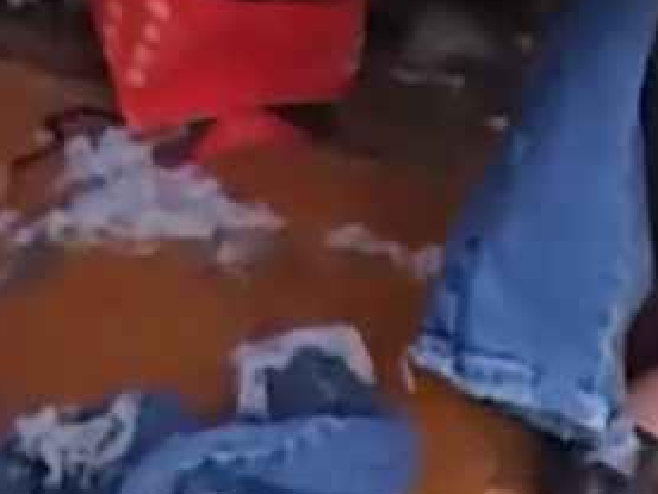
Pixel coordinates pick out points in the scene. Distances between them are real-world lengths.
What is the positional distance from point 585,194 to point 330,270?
0.416 meters

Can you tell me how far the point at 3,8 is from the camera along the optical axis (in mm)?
2014

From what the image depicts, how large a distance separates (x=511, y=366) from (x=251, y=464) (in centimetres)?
15.9

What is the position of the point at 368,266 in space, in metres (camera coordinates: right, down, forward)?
(0.033, 0.016, 1.405)

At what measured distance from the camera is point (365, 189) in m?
1.595

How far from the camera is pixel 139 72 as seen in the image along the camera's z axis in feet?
5.505

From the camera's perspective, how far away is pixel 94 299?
1.400 m

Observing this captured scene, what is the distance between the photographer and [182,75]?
5.488 ft

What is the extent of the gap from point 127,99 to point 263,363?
54.1cm

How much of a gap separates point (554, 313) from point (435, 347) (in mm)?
77

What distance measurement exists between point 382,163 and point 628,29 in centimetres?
65.9

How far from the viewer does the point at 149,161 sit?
160.0 cm

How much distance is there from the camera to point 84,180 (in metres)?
1.577

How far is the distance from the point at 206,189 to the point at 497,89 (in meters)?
0.386

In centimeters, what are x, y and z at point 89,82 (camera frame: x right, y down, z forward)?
(-27.0, -18.6, 189.1)

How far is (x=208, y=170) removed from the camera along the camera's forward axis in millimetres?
1603

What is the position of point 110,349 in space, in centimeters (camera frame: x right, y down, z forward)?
(-17.6, 8.2, 135.4)

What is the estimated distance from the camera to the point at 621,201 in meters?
0.999
